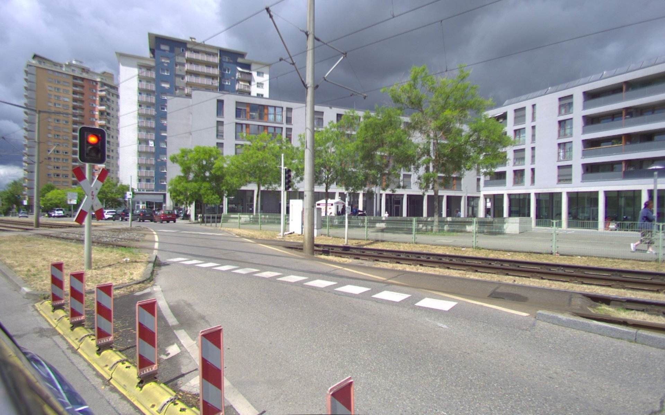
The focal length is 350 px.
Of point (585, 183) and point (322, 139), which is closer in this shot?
point (322, 139)

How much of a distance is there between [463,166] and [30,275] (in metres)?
17.5

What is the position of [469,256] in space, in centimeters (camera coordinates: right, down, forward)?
(497, 169, 1210)

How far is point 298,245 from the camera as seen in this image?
46.9 feet

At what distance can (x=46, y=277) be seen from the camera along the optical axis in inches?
270

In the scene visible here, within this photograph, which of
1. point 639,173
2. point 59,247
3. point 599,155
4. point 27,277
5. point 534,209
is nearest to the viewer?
point 27,277

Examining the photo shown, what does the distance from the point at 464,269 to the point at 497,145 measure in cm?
995

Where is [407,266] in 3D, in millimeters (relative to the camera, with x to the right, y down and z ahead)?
(2370, 1720, 10160)

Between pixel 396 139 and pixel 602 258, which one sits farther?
pixel 396 139

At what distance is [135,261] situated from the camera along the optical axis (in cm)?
914

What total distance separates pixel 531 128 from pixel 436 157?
33317 mm

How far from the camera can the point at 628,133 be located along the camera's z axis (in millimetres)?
37083

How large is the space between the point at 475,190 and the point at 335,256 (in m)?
56.4

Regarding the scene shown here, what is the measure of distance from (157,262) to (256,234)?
33.3ft

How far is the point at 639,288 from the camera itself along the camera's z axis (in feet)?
22.9

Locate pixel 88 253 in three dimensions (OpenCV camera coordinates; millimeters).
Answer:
(-7849, 1508, 11365)

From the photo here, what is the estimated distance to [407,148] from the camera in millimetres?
16916

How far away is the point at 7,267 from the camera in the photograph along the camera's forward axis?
341 inches

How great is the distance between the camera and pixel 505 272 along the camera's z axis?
8.51m

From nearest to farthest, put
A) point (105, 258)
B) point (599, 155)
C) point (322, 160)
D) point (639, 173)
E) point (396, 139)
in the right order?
point (105, 258)
point (396, 139)
point (322, 160)
point (639, 173)
point (599, 155)

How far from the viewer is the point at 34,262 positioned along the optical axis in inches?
363

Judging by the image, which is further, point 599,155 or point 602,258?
point 599,155

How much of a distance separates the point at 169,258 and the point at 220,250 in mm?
2309
